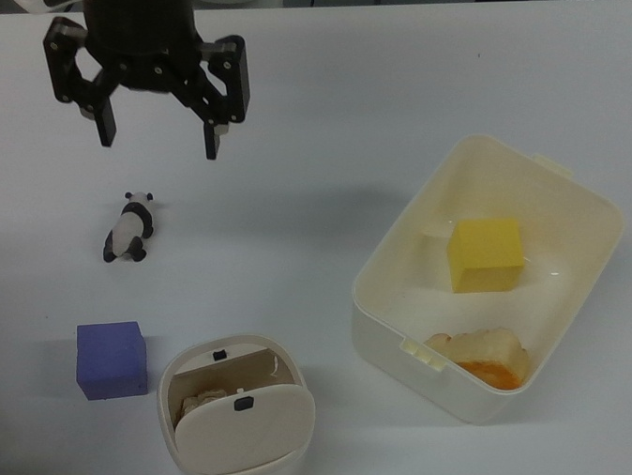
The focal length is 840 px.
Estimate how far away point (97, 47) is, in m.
0.59
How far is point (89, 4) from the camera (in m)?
0.54
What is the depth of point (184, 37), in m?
0.57
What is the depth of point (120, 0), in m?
0.53
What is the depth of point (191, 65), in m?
0.59
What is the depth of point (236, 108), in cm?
62.0
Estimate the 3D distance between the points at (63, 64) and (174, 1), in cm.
11.6
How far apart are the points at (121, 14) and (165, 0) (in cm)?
3.0
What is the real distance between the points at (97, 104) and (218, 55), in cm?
10.9
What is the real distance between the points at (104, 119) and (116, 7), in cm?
13.9
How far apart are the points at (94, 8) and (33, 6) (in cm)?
6.0
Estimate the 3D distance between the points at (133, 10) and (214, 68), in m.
0.09
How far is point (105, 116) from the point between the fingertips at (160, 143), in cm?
4.8
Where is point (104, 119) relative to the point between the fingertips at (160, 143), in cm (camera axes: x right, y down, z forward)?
-4.1, -1.4, -2.1
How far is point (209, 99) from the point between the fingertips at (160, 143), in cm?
6.2
